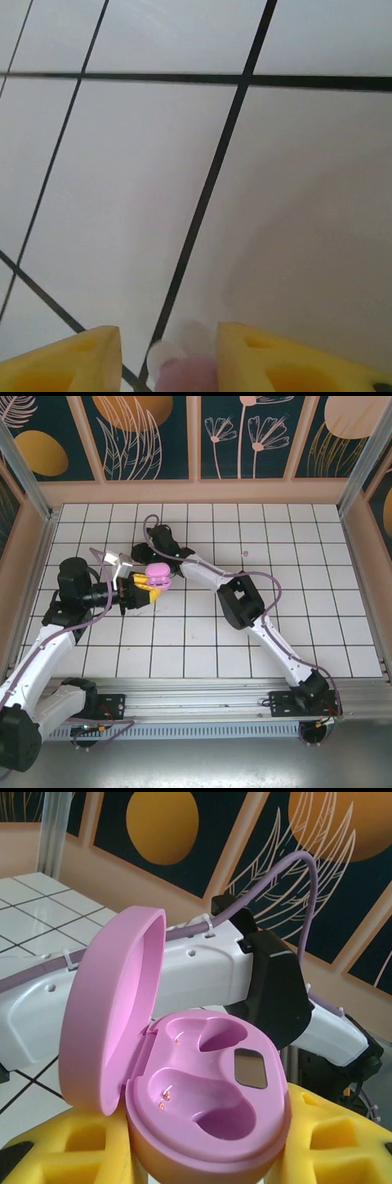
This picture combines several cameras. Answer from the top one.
required vertical TCP shift to the pale pink earbud at [186, 389], wrist frame ... 0.5 inches down
distance camera to the pale pink earbud at [186, 389] ... 3.8 inches
